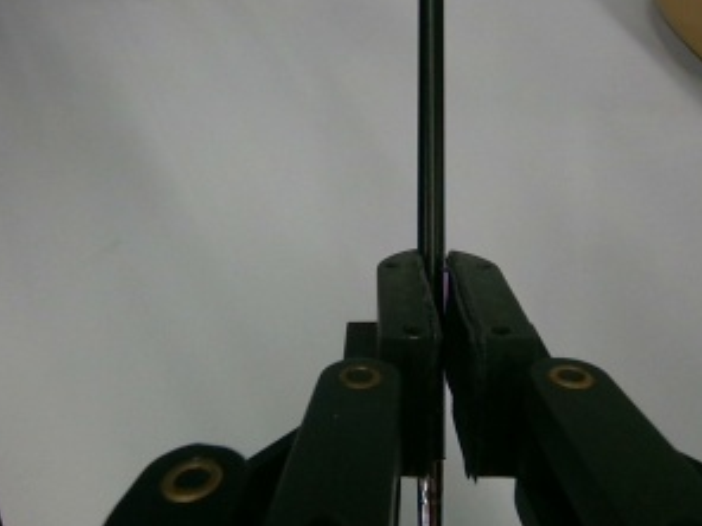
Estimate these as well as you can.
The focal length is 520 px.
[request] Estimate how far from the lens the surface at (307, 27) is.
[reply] 0.229 m
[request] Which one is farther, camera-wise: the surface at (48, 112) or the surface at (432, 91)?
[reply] The surface at (48, 112)
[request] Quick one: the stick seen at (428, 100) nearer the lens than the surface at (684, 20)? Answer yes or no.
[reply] Yes
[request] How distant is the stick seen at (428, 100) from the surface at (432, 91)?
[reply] 0.002 m
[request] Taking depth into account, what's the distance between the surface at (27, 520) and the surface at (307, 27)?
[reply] 0.218 m
